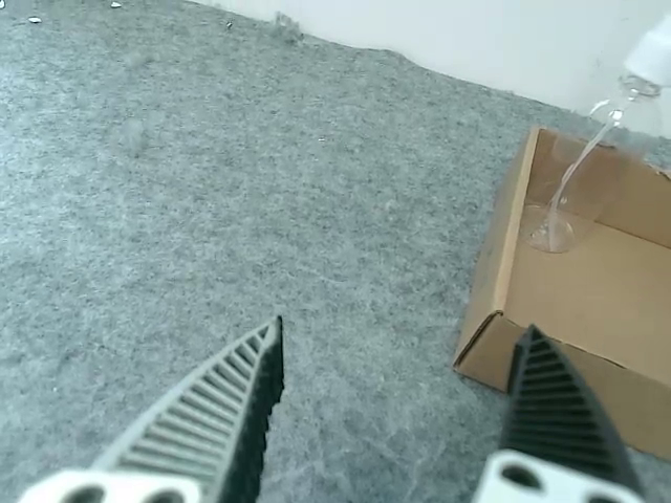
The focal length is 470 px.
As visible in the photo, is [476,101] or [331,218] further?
[476,101]

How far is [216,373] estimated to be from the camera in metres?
0.101

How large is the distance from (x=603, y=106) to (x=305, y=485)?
263 millimetres

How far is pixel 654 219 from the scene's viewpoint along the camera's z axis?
345mm

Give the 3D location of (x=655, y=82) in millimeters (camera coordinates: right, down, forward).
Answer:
(164, -89, 242)

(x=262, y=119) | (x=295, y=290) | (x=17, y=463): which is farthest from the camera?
(x=262, y=119)

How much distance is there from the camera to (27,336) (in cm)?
24.6

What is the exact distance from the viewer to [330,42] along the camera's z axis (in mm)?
534

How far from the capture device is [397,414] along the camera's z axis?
0.790 feet

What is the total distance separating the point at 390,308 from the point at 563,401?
195 mm

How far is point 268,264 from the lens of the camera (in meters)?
0.299

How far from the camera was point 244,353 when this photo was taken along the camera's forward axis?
108 millimetres

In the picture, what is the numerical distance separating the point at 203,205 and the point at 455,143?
0.762ft

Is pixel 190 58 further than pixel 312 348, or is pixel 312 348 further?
pixel 190 58

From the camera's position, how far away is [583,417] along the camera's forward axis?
86 mm

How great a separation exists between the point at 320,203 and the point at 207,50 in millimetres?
241

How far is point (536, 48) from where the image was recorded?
0.479 m

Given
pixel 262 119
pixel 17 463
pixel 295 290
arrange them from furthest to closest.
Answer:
pixel 262 119
pixel 295 290
pixel 17 463

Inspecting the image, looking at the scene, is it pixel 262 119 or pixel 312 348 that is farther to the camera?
pixel 262 119

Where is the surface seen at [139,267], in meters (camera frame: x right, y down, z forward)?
(-0.118, 0.007, 0.286)

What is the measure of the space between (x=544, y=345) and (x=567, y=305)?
221 millimetres

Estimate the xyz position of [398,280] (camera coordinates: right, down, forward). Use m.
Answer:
(0.041, 0.016, 0.303)

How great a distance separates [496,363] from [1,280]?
274 mm
